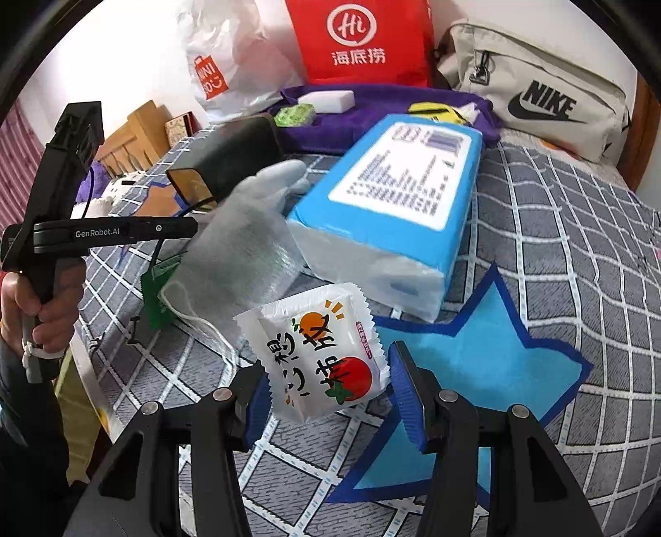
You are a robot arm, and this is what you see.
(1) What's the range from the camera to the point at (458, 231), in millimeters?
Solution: Close to 112 millimeters.
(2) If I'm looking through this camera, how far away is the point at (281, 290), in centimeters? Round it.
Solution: I'd estimate 17 centimeters.
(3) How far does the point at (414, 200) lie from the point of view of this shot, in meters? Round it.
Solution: About 0.12 meters from the camera.
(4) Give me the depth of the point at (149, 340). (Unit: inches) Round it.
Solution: Somewhere near 7 inches.
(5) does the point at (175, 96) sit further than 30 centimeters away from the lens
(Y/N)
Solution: Y
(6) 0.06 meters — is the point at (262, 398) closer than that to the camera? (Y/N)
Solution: N
